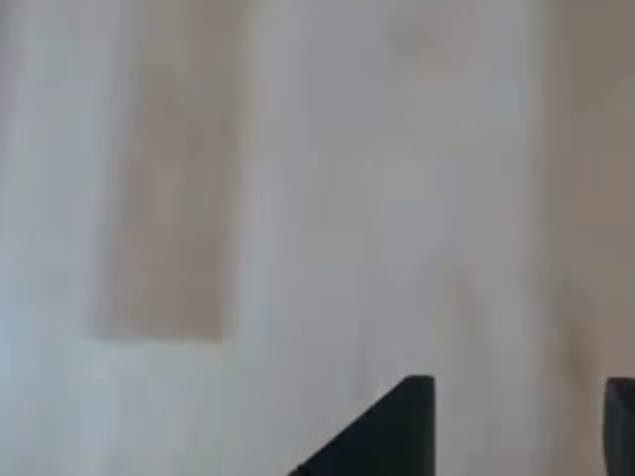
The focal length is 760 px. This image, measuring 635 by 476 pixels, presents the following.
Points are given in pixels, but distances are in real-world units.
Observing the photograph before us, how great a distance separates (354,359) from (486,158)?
6.5cm

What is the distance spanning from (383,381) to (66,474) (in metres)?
0.10

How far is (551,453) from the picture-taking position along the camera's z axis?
17.7 cm

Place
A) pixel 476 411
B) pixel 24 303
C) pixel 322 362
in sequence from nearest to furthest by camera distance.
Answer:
pixel 476 411, pixel 322 362, pixel 24 303

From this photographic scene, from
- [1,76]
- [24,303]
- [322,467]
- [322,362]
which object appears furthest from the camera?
[1,76]

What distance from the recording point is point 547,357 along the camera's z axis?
18.4 centimetres

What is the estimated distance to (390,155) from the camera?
0.703 feet

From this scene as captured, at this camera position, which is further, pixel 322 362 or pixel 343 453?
pixel 322 362

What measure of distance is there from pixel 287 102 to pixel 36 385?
0.11 metres

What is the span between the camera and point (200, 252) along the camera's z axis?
0.23 m

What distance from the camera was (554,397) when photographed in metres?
0.18

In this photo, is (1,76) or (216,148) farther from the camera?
(1,76)

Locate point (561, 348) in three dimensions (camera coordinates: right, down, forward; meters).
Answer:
(0.061, 0.028, 0.183)

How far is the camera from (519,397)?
0.18 m

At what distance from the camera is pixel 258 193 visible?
228 millimetres

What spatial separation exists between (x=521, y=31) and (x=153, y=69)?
11.7 cm

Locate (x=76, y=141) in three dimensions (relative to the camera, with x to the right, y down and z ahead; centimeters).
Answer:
(-7.5, -3.0, 26.0)

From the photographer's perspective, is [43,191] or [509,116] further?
[43,191]

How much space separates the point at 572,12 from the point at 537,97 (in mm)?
26

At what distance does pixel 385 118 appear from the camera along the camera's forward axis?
21.8 centimetres

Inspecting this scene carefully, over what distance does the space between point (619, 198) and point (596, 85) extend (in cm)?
3.2

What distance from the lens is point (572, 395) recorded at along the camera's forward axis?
179 mm

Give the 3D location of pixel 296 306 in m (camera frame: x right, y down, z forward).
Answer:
(-0.005, 0.019, 0.215)
